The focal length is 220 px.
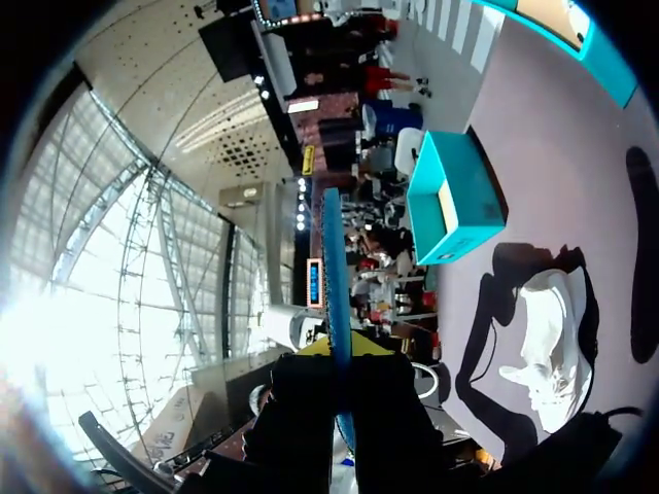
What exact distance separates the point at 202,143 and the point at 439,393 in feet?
22.858

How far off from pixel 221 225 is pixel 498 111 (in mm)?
6816

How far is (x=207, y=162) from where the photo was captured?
5125mm

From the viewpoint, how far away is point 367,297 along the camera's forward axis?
366.5cm

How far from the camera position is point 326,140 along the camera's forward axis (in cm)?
557.8

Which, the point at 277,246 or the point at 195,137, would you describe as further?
the point at 277,246

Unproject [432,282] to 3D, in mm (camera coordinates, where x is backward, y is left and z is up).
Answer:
(-2131, -932, -308)

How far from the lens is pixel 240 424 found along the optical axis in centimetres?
360.4

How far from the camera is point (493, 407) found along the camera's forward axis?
372 mm

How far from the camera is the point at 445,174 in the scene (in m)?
0.452

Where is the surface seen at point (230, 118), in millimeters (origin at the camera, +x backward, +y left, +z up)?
(-4467, 3093, 3649)

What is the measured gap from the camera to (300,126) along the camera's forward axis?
18.021ft

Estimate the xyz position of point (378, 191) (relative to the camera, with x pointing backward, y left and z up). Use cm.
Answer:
(-378.8, -62.1, 110.7)

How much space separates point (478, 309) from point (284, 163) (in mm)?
6691

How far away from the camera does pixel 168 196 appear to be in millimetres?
4204

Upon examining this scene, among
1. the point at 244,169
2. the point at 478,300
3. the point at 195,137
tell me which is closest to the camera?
the point at 478,300

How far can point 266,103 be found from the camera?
4.561m

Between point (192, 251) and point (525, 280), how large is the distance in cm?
616.3

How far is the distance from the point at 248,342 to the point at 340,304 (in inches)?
265.52

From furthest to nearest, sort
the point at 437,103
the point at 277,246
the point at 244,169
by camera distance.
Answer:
the point at 277,246 > the point at 244,169 > the point at 437,103

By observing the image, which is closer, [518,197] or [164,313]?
[518,197]

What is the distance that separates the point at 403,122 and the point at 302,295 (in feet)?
21.114

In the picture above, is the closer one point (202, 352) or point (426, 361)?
point (426, 361)
